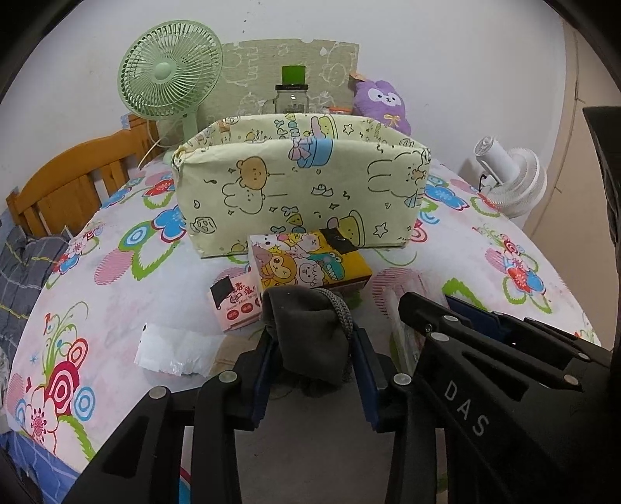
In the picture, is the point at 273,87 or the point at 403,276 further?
the point at 273,87

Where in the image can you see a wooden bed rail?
(69, 182)

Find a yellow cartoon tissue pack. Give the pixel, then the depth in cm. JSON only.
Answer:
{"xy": [311, 264], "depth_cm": 14.0}

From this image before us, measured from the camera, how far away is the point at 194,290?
0.571ft

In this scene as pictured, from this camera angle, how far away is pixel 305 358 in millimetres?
97

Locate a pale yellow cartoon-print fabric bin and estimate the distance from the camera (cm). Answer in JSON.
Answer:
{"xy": [302, 186], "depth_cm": 15.9}

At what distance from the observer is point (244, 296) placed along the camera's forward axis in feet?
0.53

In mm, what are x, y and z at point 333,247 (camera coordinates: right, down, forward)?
(13, -15, 153)

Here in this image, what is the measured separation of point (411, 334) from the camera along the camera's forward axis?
144mm

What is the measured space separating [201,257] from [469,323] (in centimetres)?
20.7

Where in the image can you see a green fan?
(170, 74)

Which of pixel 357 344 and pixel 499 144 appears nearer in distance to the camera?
pixel 357 344

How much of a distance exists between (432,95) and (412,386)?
0.81m

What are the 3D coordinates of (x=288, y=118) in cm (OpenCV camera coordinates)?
(-2.9, -18.3, 24.4)

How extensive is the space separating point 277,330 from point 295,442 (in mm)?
66

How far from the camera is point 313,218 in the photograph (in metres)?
0.18

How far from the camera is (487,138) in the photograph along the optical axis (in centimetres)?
51.5

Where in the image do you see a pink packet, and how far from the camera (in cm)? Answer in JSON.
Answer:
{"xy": [236, 306], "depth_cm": 15.6}

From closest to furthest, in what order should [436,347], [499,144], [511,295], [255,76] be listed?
[436,347], [511,295], [255,76], [499,144]

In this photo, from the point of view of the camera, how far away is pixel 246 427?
0.06 meters

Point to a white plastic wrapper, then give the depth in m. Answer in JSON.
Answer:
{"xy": [174, 349], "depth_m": 0.120}

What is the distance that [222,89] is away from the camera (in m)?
0.46

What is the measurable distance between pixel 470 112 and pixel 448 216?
2.188ft
